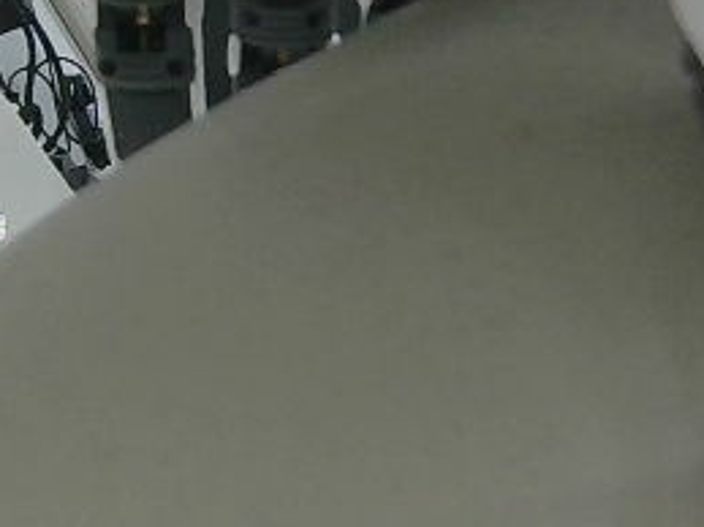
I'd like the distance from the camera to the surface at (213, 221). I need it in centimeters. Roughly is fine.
12 centimeters
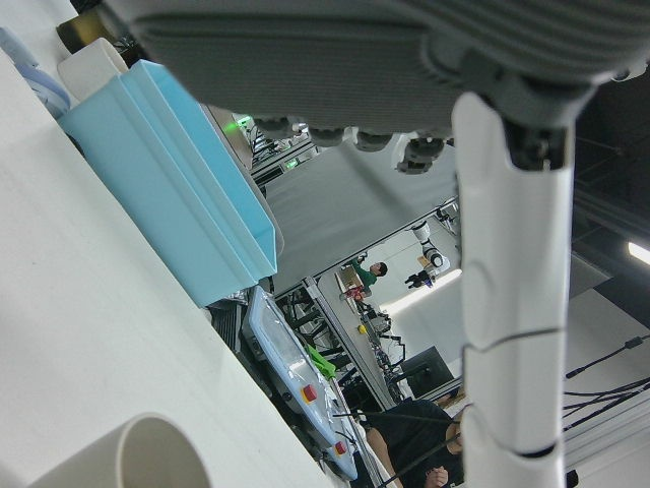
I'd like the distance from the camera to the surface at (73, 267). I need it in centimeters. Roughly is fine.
43 centimeters
